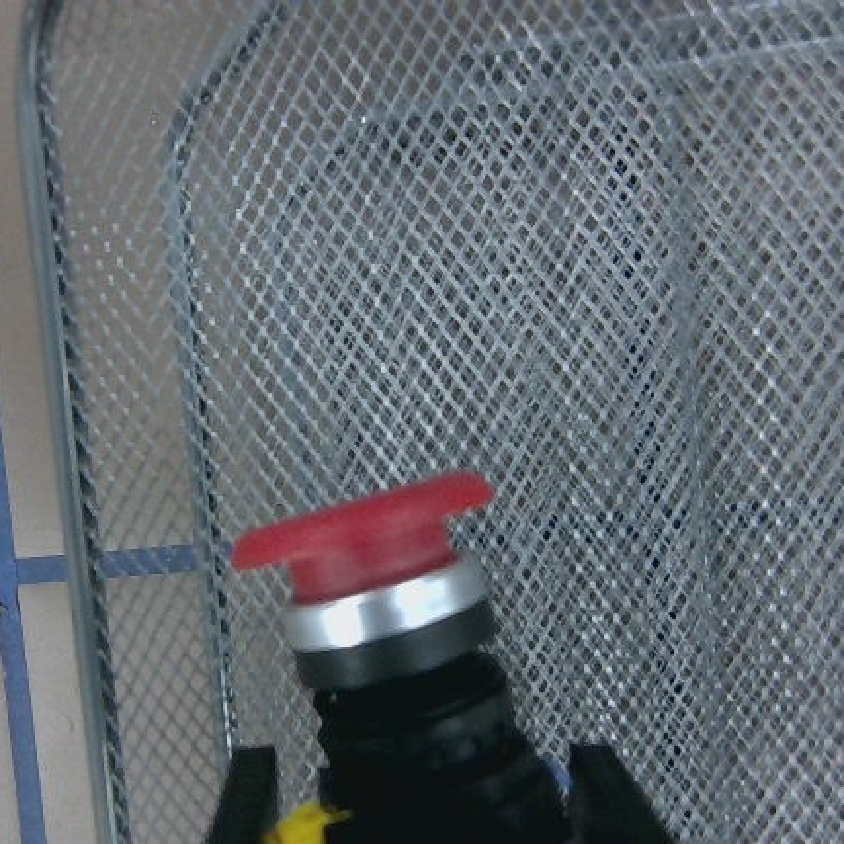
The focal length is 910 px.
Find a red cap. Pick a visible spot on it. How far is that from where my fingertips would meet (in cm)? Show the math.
Where the fingertips would meet: at (420, 796), depth ≈ 16.0 cm
Red cap: at (385, 538), depth ≈ 17.7 cm
Forward = object depth − fingertip depth = 17.7 − 16.0 = 1.7 cm
Right of the fingertips ≈ -0.6 cm
Down from the fingertips ≈ -4.4 cm
Straight-line distance = √(forward² + right² + down²) = √(1.7² + (-0.6)² + (-4.4)²) = 4.8 cm
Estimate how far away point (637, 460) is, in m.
0.25
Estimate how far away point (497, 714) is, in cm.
17.9
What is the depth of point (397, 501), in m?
0.18
